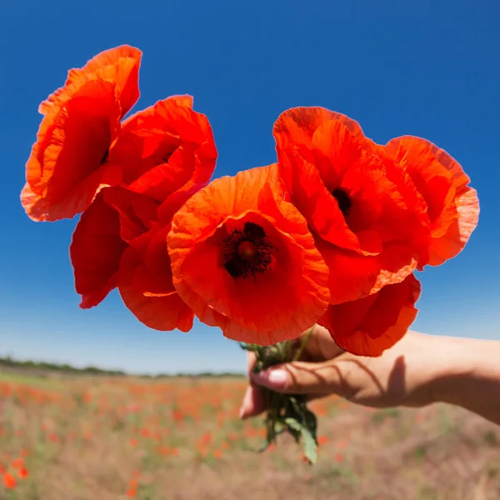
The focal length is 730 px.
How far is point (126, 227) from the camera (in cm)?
37.6
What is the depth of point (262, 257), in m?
0.38
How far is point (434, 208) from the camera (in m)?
0.40
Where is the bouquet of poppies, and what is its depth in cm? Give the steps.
Position in the image: (244, 219)
Endpoints: (27, 162), (441, 262)
Span in the image = √((441 - 27)² + (262 - 162)²) = 426 px
True span ≈ 22.0 cm
Depth = focal length · true span / span in the image = 730 · 22.0 / 426 = 37.7 cm
